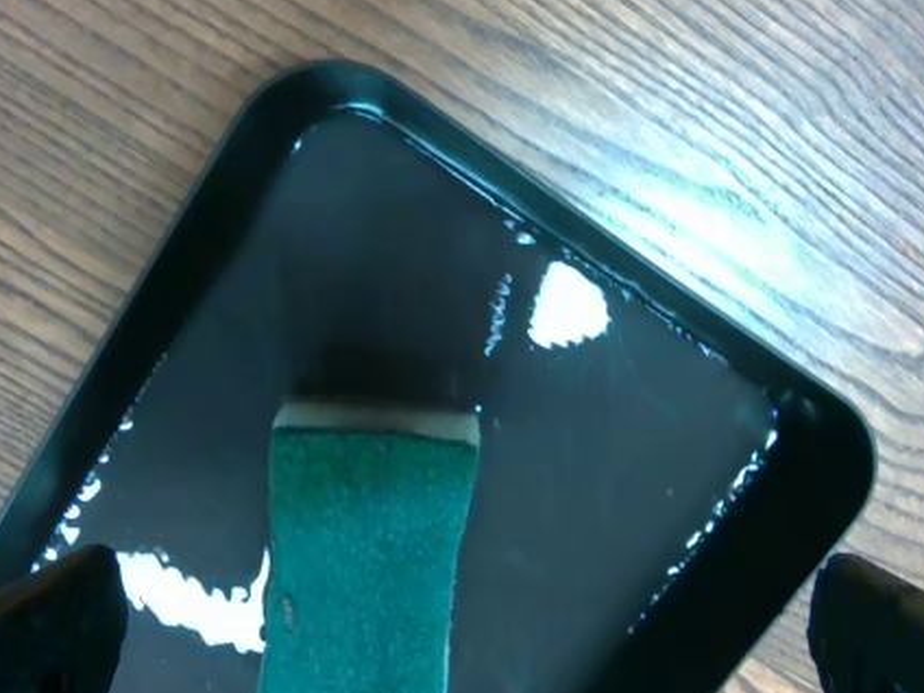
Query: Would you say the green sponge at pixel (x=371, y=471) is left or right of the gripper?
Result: Left.
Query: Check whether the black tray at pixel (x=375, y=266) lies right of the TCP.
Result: No.
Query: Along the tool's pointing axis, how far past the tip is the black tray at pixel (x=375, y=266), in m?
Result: 0.12 m.
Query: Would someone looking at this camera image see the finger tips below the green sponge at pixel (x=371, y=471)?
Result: Yes.
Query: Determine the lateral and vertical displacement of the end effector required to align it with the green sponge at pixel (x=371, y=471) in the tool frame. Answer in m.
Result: 0.03 m to the left, 0.04 m down.
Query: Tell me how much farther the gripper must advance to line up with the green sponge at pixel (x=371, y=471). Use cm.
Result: 8 cm.
